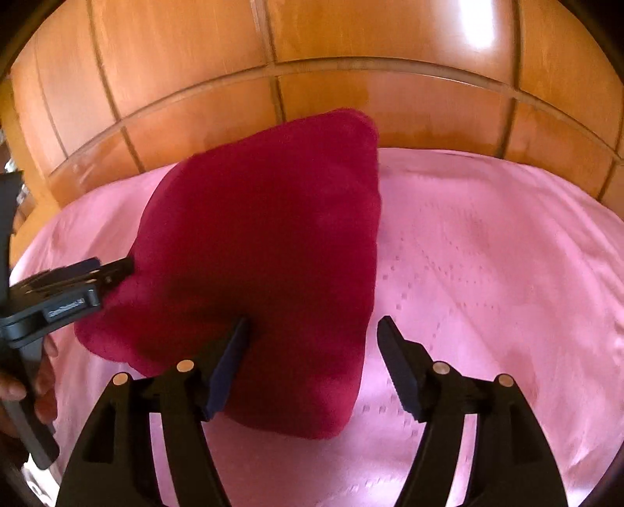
By my estimate, the surface at (130, 298) is 127 mm from the camera.
The distance between the camera and the wooden board at (389, 96) comes out to 289 mm.
The straight-line distance between the surface at (387, 350) and the wooden board at (389, 96) is 360 mm.
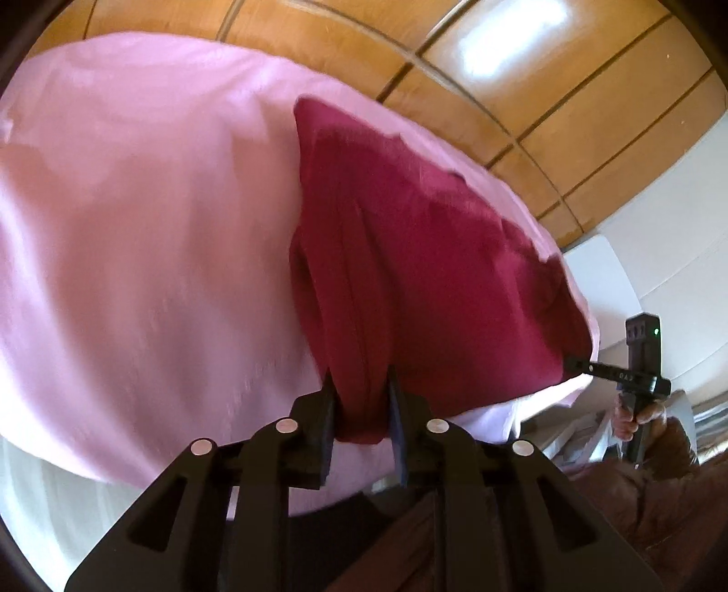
By my estimate, the pink bedspread at (135, 227) is 108 mm from the camera.
The distance between the camera and the surface at (351, 461) comes out to 141 mm.
The straight-line distance between the pink bedspread at (135, 227) and the surface at (182, 303) is 55 mm.
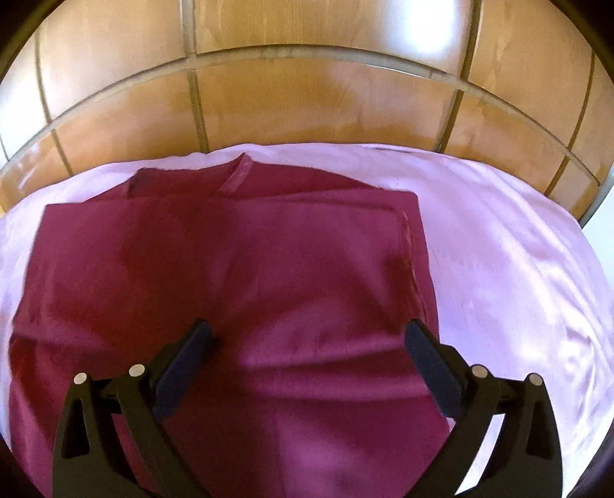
By my estimate, the garment at (250, 268) is 142 mm from the camera.
The distance between the camera and the surface at (154, 268) comes out to 139 mm.
The straight-line distance between the garment at (250, 268) and the surface at (467, 128) is 403 mm.
